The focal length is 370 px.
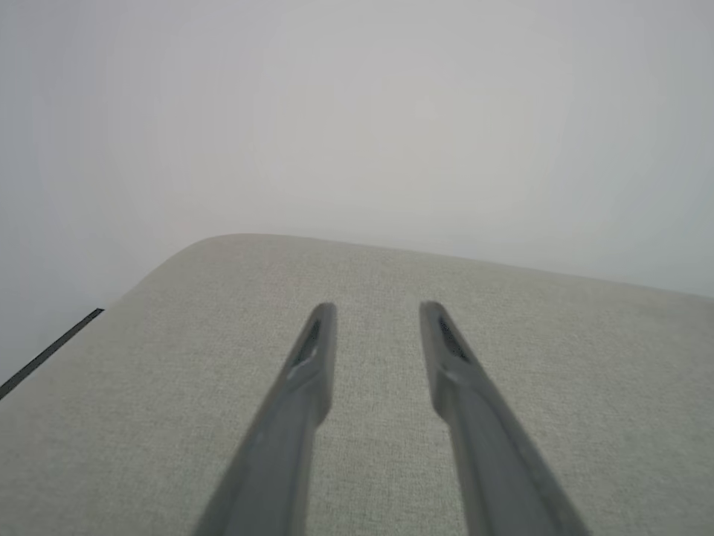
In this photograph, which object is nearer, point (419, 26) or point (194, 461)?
point (194, 461)

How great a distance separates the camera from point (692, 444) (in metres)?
0.23

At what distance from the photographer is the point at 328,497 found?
215 millimetres

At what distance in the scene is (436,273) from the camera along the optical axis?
1.407ft

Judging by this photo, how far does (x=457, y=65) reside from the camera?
1.714 ft

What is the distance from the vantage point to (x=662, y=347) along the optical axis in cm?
31.8

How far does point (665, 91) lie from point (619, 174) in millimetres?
137

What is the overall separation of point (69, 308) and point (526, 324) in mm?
909

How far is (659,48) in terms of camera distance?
19.08 inches

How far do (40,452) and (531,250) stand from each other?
0.68 metres

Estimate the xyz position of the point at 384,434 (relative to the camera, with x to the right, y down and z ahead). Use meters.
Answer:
(0.018, 0.110, 0.244)

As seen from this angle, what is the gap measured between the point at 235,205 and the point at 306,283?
1.090ft

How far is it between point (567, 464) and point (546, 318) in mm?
157

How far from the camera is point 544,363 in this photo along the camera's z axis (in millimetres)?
300

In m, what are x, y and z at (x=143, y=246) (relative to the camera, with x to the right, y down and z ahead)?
(-0.410, -0.043, 0.721)

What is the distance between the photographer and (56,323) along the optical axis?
31.75 inches

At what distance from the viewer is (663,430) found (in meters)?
0.24

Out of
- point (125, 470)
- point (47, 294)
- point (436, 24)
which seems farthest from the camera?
point (47, 294)

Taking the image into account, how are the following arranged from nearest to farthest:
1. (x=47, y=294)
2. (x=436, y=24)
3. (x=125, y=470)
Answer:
(x=125, y=470), (x=436, y=24), (x=47, y=294)

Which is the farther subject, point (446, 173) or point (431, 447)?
point (446, 173)

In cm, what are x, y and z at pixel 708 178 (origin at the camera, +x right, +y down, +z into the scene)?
(60.1, -15.3, 56.8)

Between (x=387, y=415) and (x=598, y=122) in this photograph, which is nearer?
(x=387, y=415)

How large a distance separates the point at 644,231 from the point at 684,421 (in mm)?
496
